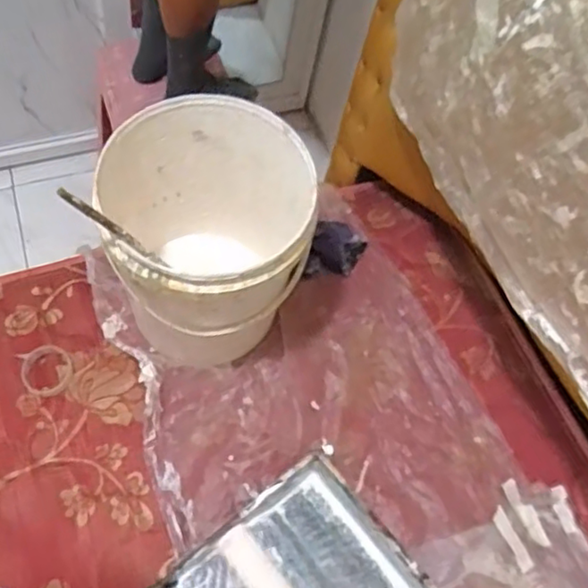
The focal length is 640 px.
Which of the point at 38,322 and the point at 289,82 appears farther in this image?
the point at 289,82

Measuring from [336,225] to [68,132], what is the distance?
84.9 centimetres

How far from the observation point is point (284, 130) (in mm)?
904

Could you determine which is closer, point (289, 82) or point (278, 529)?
point (278, 529)

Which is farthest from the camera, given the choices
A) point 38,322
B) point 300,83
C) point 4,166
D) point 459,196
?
point 300,83

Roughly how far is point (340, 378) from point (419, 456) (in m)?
0.17

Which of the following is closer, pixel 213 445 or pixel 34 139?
pixel 213 445

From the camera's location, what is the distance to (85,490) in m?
0.98

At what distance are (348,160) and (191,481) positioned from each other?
0.68 metres

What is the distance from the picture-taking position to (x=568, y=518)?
104.6 cm

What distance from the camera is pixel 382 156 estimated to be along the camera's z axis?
1211 mm

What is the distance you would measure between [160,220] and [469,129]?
556 millimetres

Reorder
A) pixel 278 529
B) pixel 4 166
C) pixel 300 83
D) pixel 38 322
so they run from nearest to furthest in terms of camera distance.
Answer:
pixel 278 529, pixel 38 322, pixel 4 166, pixel 300 83

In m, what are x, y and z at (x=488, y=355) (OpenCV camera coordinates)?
(0.334, 0.106, 1.168)

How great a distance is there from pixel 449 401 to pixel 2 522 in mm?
746

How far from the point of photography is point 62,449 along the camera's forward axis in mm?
999

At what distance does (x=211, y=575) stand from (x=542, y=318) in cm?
57.4

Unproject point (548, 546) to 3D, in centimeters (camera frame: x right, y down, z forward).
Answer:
(37.7, 37.9, 102.1)

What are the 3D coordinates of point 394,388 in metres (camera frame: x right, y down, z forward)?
(0.165, 0.158, 1.107)

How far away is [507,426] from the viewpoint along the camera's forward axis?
111.2 centimetres

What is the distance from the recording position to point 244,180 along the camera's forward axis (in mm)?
1038

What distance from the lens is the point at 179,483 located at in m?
0.99

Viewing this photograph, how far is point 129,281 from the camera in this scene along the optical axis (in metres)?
0.83
